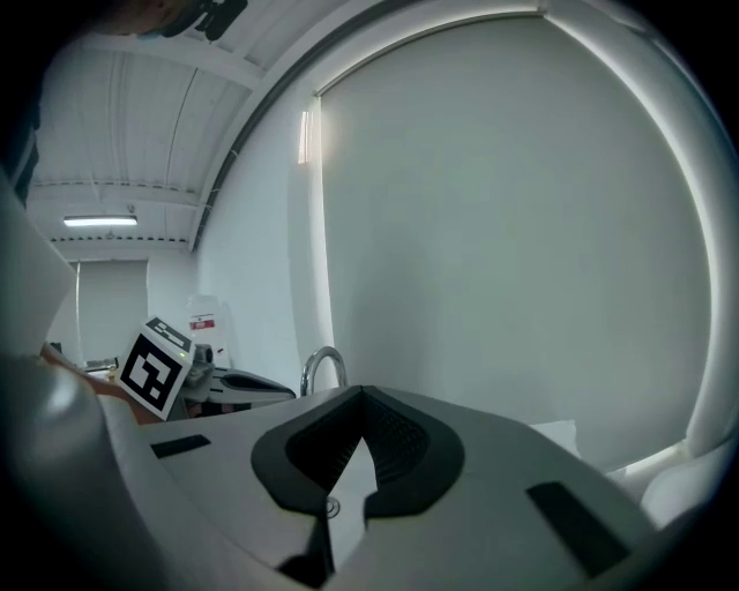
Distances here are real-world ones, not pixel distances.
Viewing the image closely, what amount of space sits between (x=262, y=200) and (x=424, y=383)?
1061 mm

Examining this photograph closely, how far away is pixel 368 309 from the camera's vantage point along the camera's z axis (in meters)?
0.573

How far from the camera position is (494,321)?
37.7 cm

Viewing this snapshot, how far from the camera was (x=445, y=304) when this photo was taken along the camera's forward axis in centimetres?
44.4

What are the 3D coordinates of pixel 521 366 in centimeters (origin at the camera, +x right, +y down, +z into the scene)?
(38.3, 17.0, 33.9)

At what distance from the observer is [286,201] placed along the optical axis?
598 millimetres

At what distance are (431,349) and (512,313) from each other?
23.1 cm

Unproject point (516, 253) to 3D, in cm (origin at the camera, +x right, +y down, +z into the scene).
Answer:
(36.0, -11.0, 34.2)

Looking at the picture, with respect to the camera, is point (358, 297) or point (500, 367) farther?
point (358, 297)

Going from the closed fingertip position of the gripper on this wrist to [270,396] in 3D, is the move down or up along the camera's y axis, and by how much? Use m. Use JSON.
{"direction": "down", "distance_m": 0.058}

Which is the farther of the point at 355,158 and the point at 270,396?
the point at 355,158

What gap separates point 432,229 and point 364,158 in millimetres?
405

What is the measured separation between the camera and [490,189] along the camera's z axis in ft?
1.184

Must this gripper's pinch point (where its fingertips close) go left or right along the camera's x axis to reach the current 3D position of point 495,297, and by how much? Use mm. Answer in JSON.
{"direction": "right", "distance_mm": 322}

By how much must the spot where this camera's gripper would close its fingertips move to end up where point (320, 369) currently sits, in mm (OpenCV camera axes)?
(-175, 219, 520)

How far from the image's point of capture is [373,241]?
55.4 centimetres

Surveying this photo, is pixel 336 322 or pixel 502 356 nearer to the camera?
pixel 502 356

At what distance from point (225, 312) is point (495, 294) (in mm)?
1590

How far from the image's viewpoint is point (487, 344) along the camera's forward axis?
0.386m

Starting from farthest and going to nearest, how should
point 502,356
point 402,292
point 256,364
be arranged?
point 256,364
point 402,292
point 502,356

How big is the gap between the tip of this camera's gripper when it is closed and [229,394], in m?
0.151

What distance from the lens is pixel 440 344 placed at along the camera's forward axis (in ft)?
1.481

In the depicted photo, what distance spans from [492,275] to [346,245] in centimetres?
47.1

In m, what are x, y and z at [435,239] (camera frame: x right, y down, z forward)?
(0.186, -0.163, 0.449)

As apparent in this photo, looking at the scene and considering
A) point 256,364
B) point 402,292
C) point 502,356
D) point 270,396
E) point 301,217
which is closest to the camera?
point 270,396

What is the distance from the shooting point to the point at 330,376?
66.0 cm

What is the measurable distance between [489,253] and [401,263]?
0.241 meters
